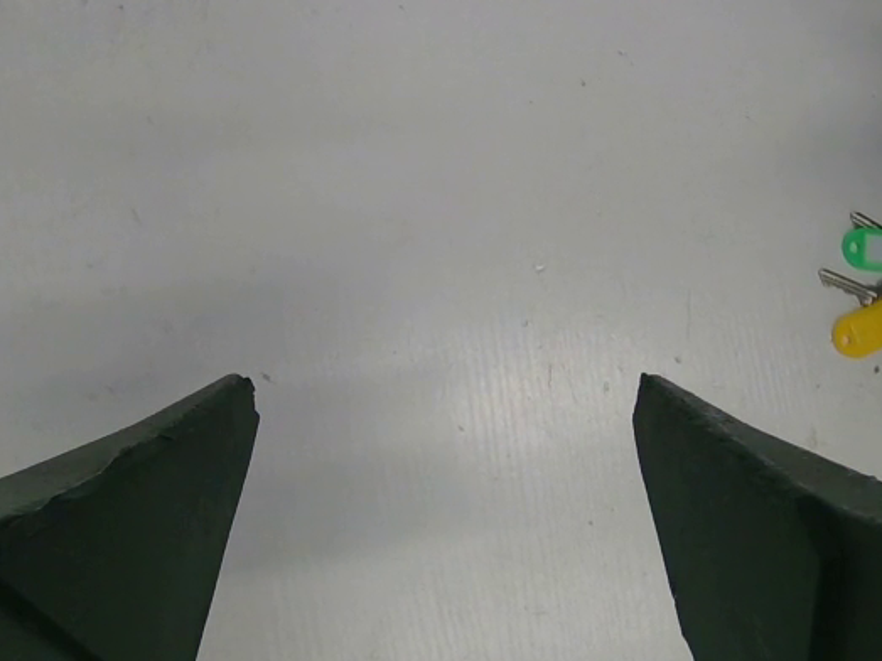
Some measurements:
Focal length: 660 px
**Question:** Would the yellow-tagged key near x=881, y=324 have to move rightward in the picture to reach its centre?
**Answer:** no

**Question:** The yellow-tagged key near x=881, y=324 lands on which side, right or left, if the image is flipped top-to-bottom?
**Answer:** right

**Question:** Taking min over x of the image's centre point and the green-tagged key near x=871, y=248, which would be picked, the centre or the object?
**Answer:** the centre

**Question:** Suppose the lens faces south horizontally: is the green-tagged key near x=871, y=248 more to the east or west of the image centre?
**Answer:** west

